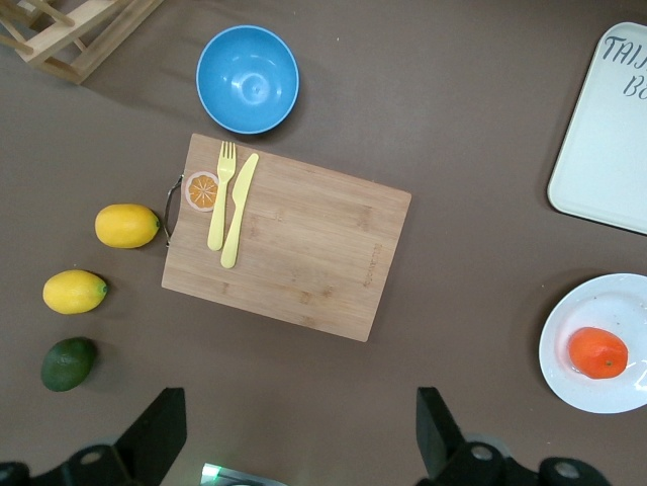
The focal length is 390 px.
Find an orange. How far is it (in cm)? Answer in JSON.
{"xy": [598, 352], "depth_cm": 55.8}
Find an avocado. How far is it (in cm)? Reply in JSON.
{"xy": [70, 363], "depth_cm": 58.3}
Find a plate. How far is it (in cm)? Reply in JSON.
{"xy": [595, 299], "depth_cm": 59.7}
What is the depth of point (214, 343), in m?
0.624
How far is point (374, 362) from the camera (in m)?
0.624
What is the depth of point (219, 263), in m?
0.590
